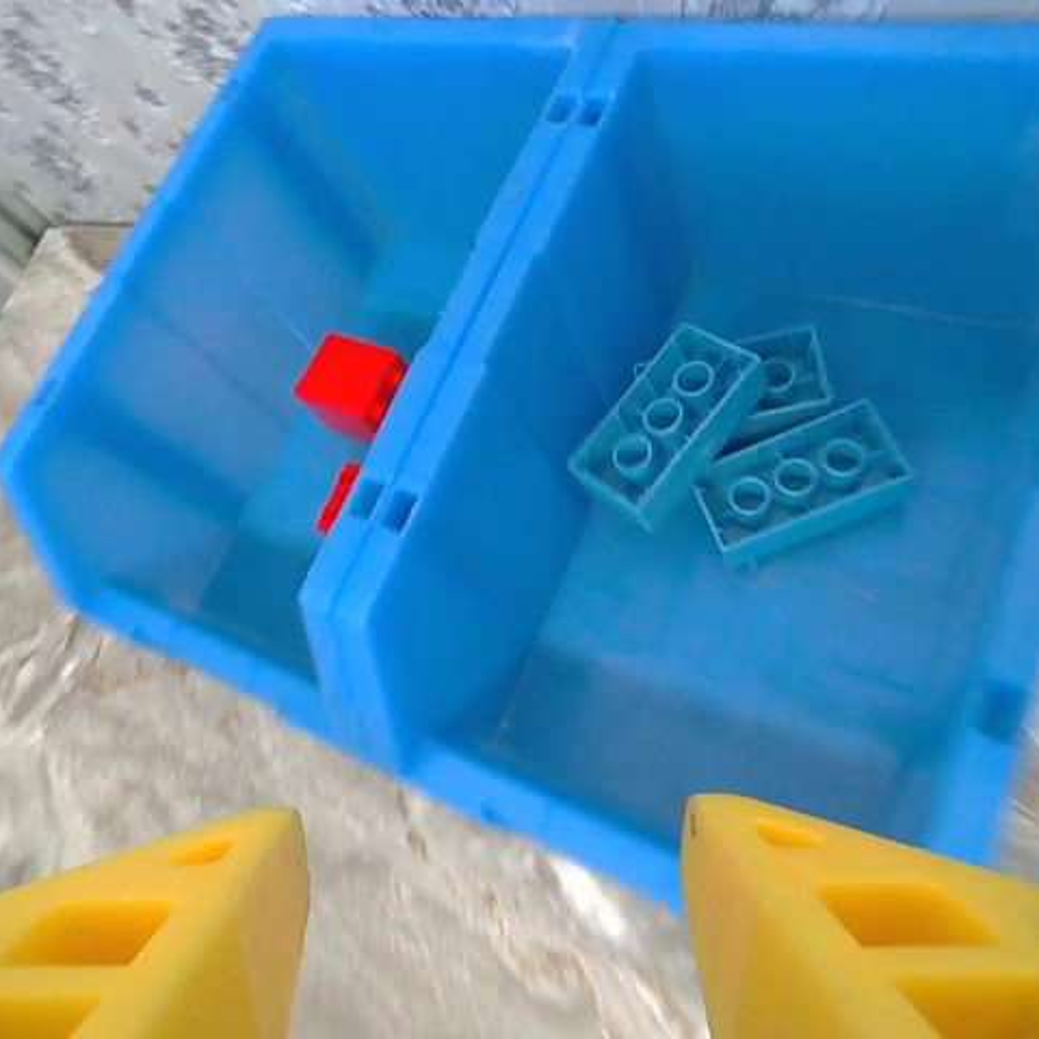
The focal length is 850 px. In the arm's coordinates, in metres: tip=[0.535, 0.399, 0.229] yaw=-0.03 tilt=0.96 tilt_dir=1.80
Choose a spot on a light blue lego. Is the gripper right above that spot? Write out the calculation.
Light blue lego: pixel (700, 388)
Going straight down, the gripper lands at: (717, 909)
Offset right in the image ≈ 0.021 m (as if seen from straight overhead; perspective puts the point's pixel left of the landing spot)
Offset up in the image ≈ 0.162 m
Image right, in the arm's axes = (cos(yaw), sin(yaw)) = (cos(-0.03), sin(-0.03)) = (1.000, -0.030)
Image up, in the arm's axes = (-sin(yaw), cos(yaw)) = (0.030, 1.000)
Move = offset right × image right + offset up × image up = 0.021 × (1.000, -0.030) + 0.162 × (0.030, 1.000) = (0.026, 0.161) m
Target = tip + move = (0.535, 0.399) + (0.026, 0.161) = (0.561, 0.560) m
Distance to move = √(0.026² + 0.161²) = 0.163 m
Lined up (within 0.02 m)? 0.163 ≥ 0.02, so no
